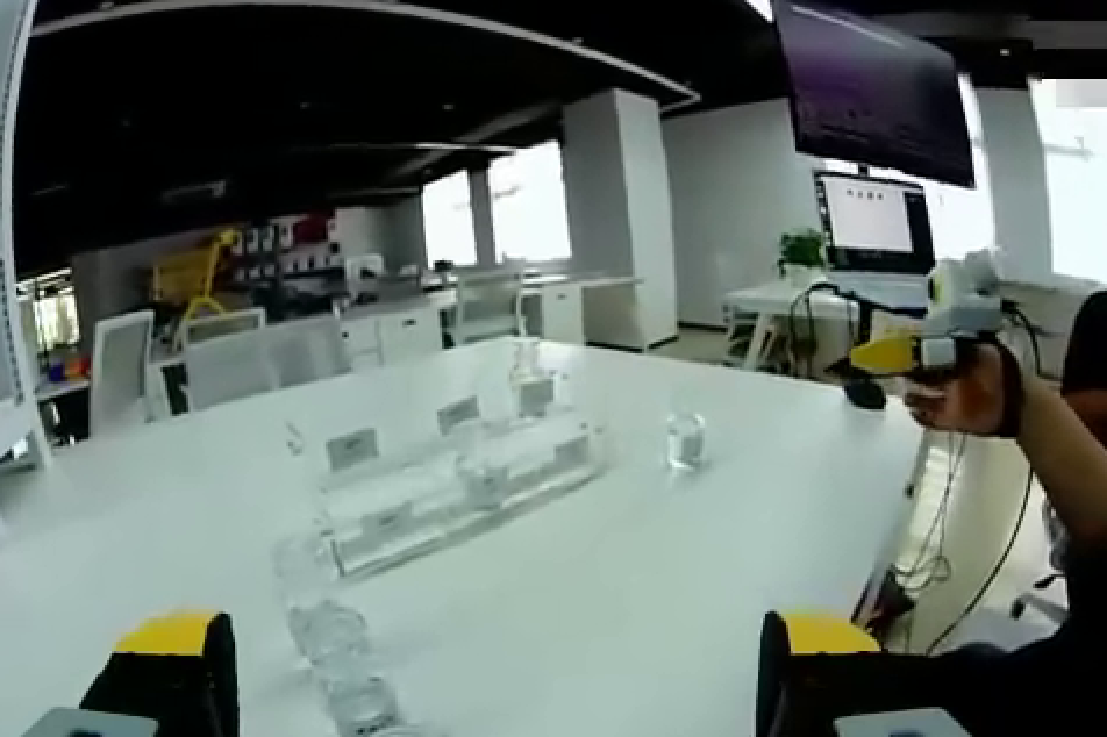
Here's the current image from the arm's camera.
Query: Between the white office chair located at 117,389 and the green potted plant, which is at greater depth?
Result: The green potted plant.
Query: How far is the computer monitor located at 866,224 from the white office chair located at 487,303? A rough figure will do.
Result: About 242 cm.
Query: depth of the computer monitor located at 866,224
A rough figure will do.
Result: About 80 cm.
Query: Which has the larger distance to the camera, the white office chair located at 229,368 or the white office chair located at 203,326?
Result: The white office chair located at 203,326.
